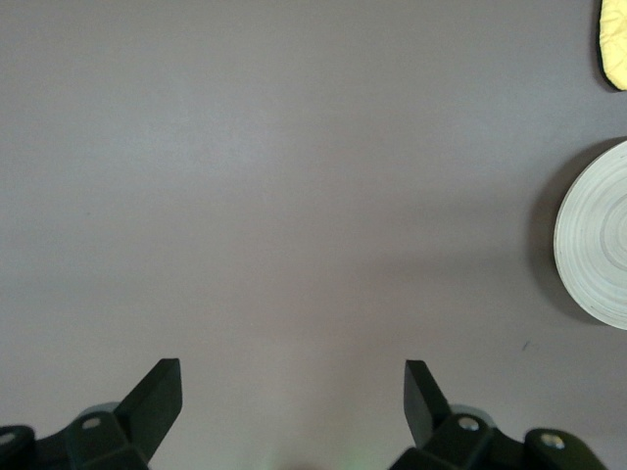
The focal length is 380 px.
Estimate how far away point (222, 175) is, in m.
0.593
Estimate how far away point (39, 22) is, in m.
0.560
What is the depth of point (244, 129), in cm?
58.0
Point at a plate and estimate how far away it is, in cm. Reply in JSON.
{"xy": [598, 246], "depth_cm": 58.1}
